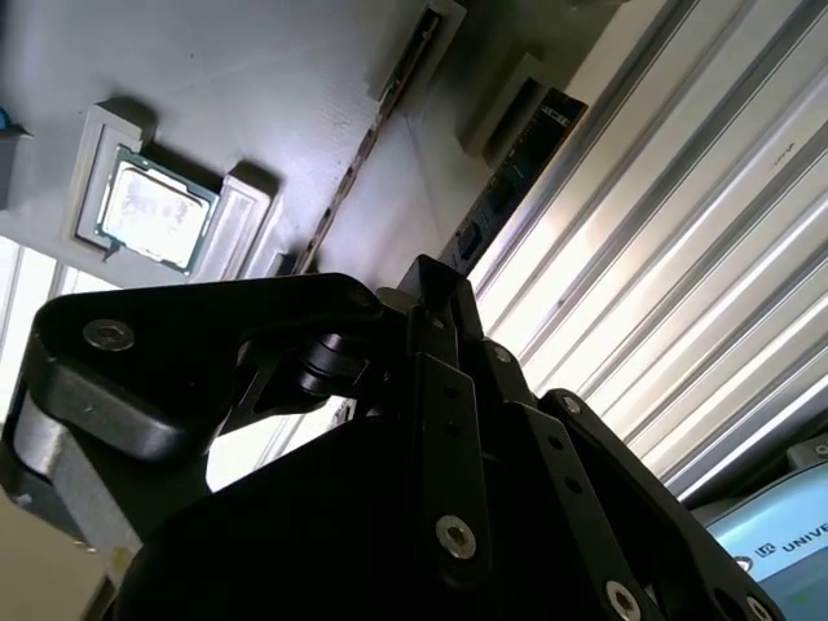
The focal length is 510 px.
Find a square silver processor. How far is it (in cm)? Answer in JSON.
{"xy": [157, 214], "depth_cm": 18.6}
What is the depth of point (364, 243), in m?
0.207
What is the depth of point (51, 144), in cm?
18.4
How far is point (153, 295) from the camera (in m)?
0.084
